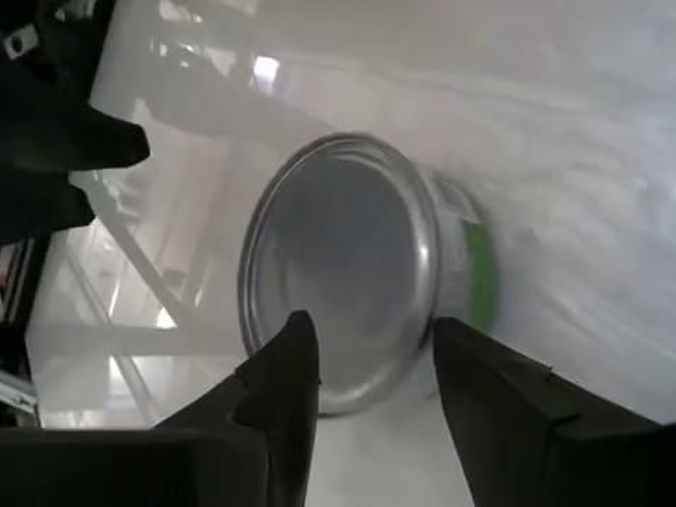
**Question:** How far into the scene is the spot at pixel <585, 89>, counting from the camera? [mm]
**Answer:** 125

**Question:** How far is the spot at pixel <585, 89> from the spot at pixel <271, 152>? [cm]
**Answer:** 14.5

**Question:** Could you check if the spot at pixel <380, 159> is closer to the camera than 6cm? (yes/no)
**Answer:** No.

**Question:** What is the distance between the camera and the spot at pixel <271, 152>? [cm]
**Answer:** 22.9

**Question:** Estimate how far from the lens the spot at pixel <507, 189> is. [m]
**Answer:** 0.137

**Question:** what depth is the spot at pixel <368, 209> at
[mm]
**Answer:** 120

